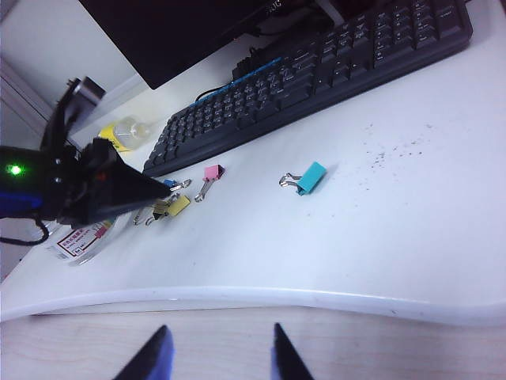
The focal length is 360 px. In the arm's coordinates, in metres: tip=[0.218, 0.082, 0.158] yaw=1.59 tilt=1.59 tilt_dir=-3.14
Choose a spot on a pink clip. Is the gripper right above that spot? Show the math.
Pink clip: pixel (213, 172)
Going straight down, the gripper lands: below the image
Gap right in the image ≈ -0.097 m
Gap up in the image ≈ 0.298 m
Image right, in the arm's axes = (cos(yaw), sin(yaw)) = (cos(1.59), sin(1.59)) = (-0.019, 1.000)
Image up, in the arm's axes = (-sin(yaw), cos(yaw)) = (-1.000, -0.019)
Move = gap right × image right + gap up × image up = -0.097 × (-0.019, 1.000) + 0.298 × (-1.000, -0.019) = (-0.296, -0.103) m
Target = tip + move = (0.218, 0.082) + (-0.296, -0.103) = (-0.078, -0.021) m
Length of the move = √((-0.296)² + (-0.103)²) = 0.313 m
Lined up (within 0.02 m)? 0.313 ≥ 0.02, so no
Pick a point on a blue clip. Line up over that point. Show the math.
Blue clip: pixel (306, 182)
Going straight down, the gripper lands: below the image
Gap right in the image ≈ 0.007 m
Gap up in the image ≈ 0.184 m
Image right, in the arm's axes = (cos(yaw), sin(yaw)) = (cos(1.59), sin(1.59)) = (-0.019, 1.000)
Image up, in the arm's axes = (-sin(yaw), cos(yaw)) = (-1.000, -0.019)
Move = gap right × image right + gap up × image up = 0.007 × (-0.019, 1.000) + 0.184 × (-1.000, -0.019) = (-0.184, 0.004) m
Target = tip + move = (0.218, 0.082) + (-0.184, 0.004) = (0.034, 0.086) m
Length of the move = √((-0.184)² + 0.004²) = 0.184 m
Lined up before moving (within 0.02 m)? 0.184 ≥ 0.02, so no
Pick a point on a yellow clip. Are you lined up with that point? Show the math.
Yellow clip: pixel (182, 202)
Going straight down, the gripper lands: below the image
Gap right in the image ≈ -0.143 m
Gap up in the image ≈ 0.280 m
Image right, in the arm's axes = (cos(yaw), sin(yaw)) = (cos(1.59), sin(1.59)) = (-0.019, 1.000)
Image up, in the arm's axes = (-sin(yaw), cos(yaw)) = (-1.000, -0.019)
Move = gap right × image right + gap up × image up = -0.143 × (-0.019, 1.000) + 0.280 × (-1.000, -0.019) = (-0.277, -0.148) m
Target = tip + move = (0.218, 0.082) + (-0.277, -0.148) = (-0.059, -0.066) m
Length of the move = √((-0.277)² + (-0.148)²) = 0.314 m
Lined up (within 0.02 m)? 0.314 ≥ 0.02, so no
